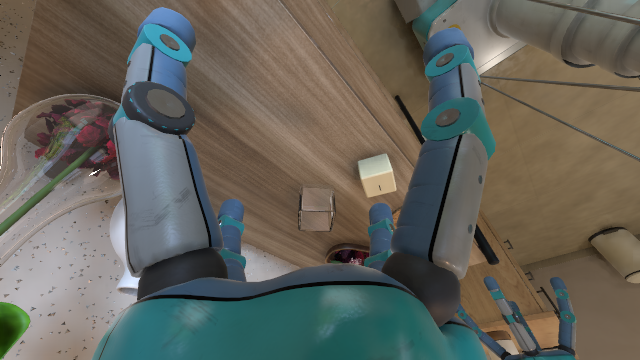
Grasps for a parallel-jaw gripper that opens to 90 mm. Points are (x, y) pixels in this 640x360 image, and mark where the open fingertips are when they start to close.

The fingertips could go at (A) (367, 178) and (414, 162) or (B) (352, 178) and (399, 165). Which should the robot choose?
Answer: B

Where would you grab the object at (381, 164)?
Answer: [[353, 177], [397, 165]]

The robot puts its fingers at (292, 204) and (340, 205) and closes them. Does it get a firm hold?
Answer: Yes

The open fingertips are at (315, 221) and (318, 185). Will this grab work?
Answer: Yes

